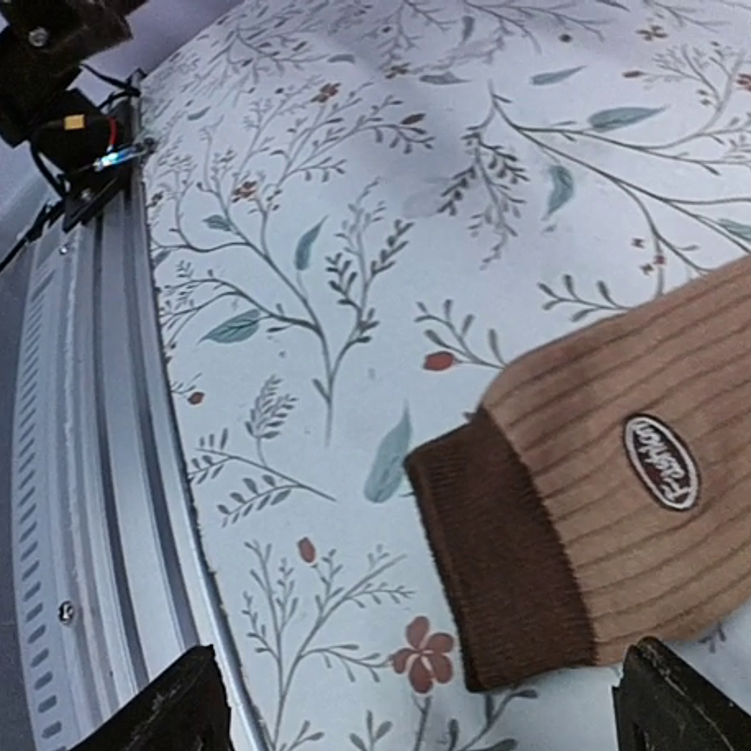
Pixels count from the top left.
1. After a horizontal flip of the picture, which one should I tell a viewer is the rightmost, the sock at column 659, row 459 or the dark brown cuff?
The dark brown cuff.
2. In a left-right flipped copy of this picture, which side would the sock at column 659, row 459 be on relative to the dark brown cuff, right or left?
Left.
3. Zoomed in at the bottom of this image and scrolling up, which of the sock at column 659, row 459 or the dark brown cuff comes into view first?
The dark brown cuff.
